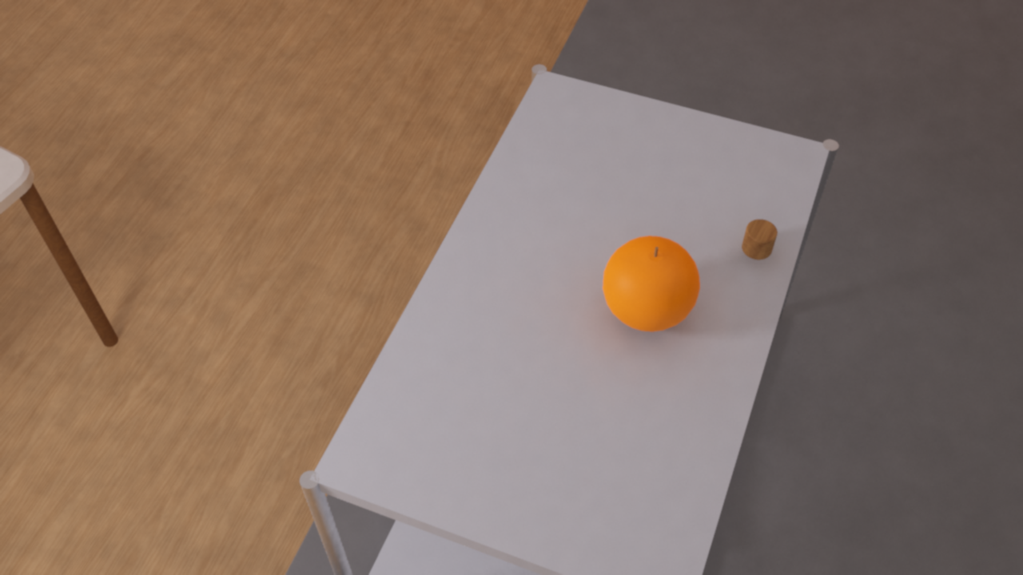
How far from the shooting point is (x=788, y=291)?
3.828ft

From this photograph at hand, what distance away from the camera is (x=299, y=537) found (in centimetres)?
173.6

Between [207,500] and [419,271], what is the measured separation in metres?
0.588

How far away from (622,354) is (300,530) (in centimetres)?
105.0

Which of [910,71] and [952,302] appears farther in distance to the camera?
[910,71]

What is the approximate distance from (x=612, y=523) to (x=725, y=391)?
146mm

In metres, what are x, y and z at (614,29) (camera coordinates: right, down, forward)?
(0.147, -0.370, 1.515)

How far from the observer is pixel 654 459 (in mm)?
798

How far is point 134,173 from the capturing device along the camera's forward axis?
7.312 feet

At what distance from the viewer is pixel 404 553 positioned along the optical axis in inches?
40.49

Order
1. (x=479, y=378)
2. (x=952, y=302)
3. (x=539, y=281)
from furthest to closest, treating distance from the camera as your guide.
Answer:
(x=952, y=302), (x=539, y=281), (x=479, y=378)

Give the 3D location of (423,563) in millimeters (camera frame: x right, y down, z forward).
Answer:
(-86, 268, 1022)

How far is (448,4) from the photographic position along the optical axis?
255.3 cm

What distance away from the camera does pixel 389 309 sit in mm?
2011

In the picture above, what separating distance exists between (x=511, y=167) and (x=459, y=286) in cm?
14.5

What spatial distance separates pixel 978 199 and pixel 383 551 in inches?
33.36

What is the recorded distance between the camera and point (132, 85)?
2.393 meters

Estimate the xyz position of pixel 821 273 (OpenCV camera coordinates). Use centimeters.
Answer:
(36.6, -1.7, 124.9)

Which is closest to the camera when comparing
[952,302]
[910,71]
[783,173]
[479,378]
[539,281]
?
[479,378]

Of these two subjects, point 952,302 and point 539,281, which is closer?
point 539,281

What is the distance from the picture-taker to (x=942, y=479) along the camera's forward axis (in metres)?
1.087

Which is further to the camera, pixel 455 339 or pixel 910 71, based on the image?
pixel 910 71

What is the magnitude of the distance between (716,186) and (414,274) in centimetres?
116.3
